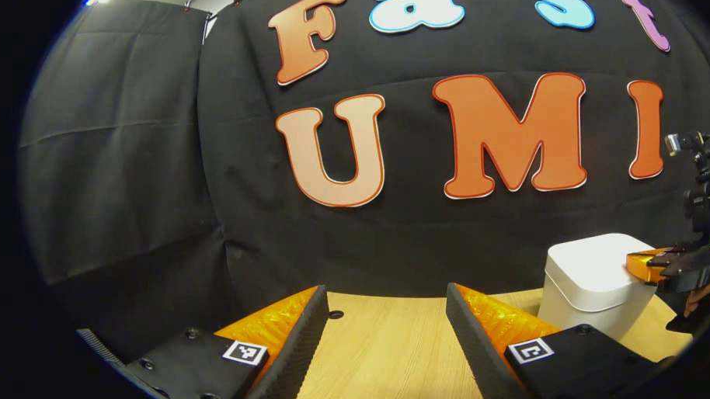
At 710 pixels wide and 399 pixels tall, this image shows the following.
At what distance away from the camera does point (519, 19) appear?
0.348m

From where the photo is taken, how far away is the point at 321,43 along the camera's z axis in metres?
0.633

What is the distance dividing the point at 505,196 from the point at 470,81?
31.3 centimetres

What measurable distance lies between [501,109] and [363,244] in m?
0.560

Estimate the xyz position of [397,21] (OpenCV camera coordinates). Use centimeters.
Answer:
(9.7, -54.2, 50.0)

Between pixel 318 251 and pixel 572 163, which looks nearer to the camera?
pixel 572 163

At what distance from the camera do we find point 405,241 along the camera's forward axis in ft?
2.192

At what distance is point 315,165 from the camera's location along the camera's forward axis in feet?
2.440

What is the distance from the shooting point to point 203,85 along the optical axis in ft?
2.916

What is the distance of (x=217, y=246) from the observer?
1062 mm

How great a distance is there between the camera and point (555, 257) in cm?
35.8

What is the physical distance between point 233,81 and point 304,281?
957 mm

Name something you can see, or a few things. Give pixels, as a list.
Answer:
- white desktop bin [591, 288]
- wooden table [385, 369]

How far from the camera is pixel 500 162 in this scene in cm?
47.6

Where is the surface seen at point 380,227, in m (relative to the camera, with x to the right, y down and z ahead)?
(0.070, 0.091, 0.693)

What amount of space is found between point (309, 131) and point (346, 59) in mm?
269

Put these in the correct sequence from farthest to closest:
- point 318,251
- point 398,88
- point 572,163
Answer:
point 318,251 → point 398,88 → point 572,163
